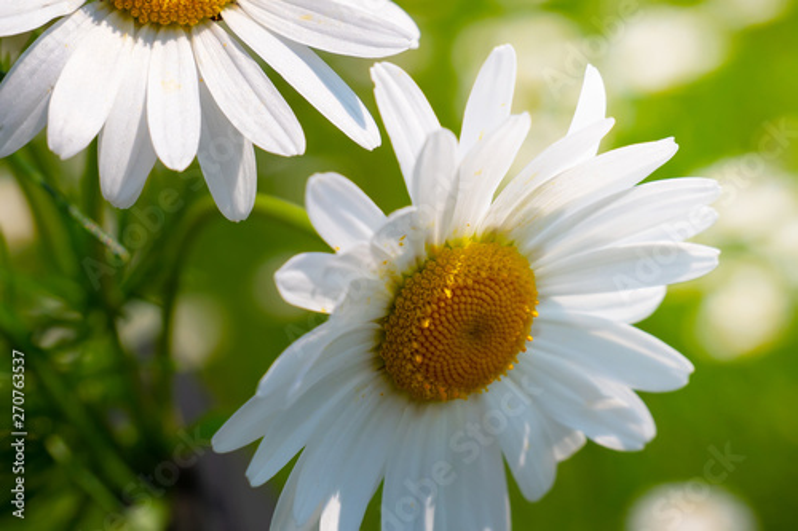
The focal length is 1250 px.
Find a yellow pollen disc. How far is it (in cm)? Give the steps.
Position in the image: (460, 321)
Edge pixels: (401, 388), (519, 254)
Size in the image = sqrt((519 - 401)^2 + (388 - 254)^2) = 179 px
True size ≈ 2.0 cm
Depth = focal length * true size / size in the image = 1250 * 2.0 / 179 = 14.0 cm
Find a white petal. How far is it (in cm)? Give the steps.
Position in the image: (631, 219)
Edge pixels: (522, 246), (718, 195)
Size in the image = sqrt((718 - 522)^2 + (246 - 195)^2) = 203 px
True size ≈ 2.2 cm
Depth = focal length * true size / size in the image = 1250 * 2.2 / 203 = 13.5 cm
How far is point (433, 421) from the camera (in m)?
0.149
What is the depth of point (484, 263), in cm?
13.9
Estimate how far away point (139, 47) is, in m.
0.133
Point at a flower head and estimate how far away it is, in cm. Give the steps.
Position in the image: (473, 314)
Edge pixels: (276, 525), (655, 142)
Size in the image = sqrt((655 - 276)^2 + (525 - 142)^2) = 539 px
True size ≈ 6.0 cm
Depth = focal length * true size / size in the image = 1250 * 6.0 / 539 = 13.9 cm
